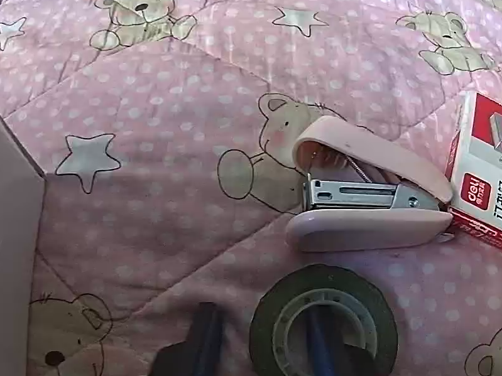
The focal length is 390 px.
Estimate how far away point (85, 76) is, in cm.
16.8
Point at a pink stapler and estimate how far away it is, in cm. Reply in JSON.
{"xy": [394, 202], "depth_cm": 12.5}
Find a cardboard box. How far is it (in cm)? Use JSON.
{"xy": [489, 168], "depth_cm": 13.9}
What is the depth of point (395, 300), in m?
0.129
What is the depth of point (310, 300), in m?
0.123
